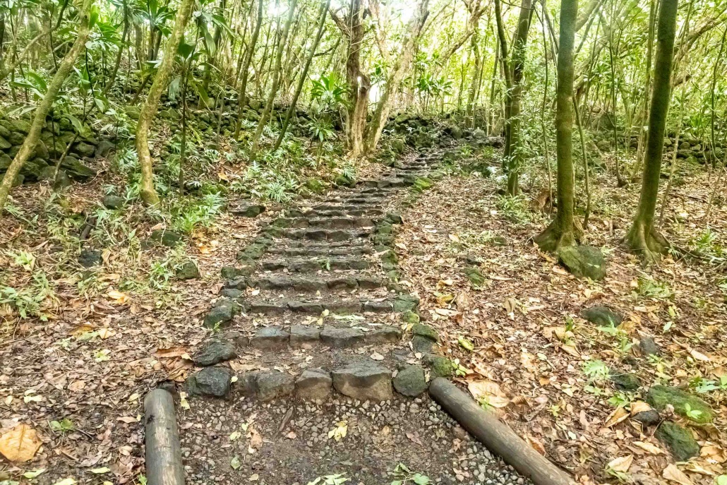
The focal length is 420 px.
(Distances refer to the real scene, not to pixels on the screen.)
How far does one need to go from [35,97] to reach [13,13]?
106 centimetres

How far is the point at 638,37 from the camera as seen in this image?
26.9ft

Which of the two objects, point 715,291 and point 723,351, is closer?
point 723,351

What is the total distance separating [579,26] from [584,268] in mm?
4493

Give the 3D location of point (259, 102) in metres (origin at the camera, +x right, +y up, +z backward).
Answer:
(-2.61, 3.52, -10.45)

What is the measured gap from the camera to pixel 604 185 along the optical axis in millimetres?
8461

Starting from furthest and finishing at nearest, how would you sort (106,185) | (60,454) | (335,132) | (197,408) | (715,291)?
(335,132) → (106,185) → (715,291) → (197,408) → (60,454)

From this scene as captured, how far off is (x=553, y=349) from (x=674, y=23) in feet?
12.9

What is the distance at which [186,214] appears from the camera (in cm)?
555

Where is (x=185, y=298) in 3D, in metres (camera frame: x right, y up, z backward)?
(-1.86, -0.59, -4.38)

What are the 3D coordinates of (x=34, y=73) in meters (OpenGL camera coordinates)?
(-3.38, 1.74, -4.29)

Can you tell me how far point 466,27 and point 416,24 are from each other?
2392 millimetres

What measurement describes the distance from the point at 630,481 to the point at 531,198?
209 inches

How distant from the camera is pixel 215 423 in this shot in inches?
120

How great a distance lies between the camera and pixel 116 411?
2.94 m

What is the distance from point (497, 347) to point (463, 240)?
93.0 inches

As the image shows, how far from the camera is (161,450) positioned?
8.47 ft

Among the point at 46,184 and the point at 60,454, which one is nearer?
the point at 60,454

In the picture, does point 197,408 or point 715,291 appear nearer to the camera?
point 197,408

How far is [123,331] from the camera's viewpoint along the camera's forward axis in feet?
12.4

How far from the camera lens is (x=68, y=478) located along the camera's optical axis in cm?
243

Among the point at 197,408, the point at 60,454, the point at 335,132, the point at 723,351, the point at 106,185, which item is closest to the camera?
the point at 60,454

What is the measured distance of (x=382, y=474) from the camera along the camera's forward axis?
2.70 metres
